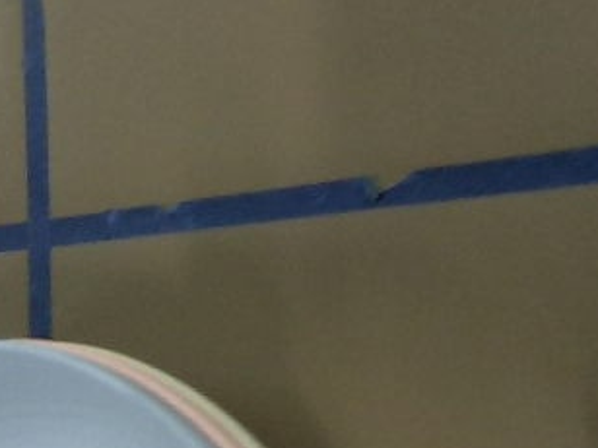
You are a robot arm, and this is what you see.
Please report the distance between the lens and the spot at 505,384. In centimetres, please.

Roughly 24.0 centimetres.

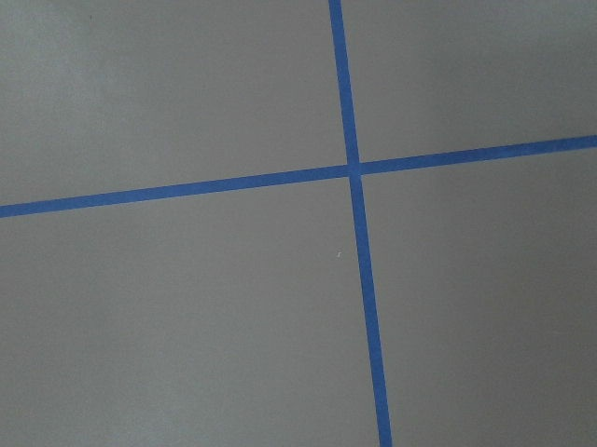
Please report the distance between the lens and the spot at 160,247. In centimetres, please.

Roughly 36.1 centimetres.

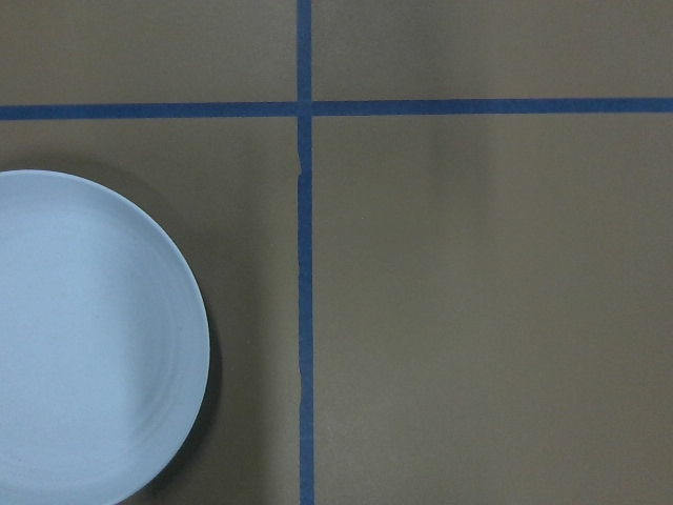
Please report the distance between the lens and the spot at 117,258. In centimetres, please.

Roughly 33.5 centimetres.

